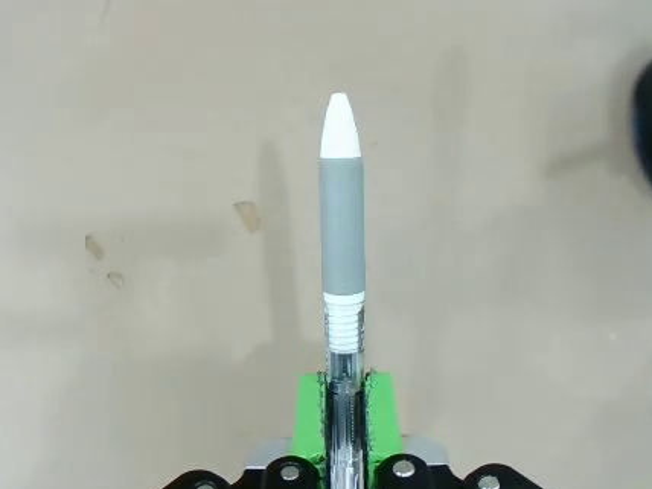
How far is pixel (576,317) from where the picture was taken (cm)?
22.0
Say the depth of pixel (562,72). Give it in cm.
21.7
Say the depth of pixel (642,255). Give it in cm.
22.5
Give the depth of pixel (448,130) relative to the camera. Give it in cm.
20.9
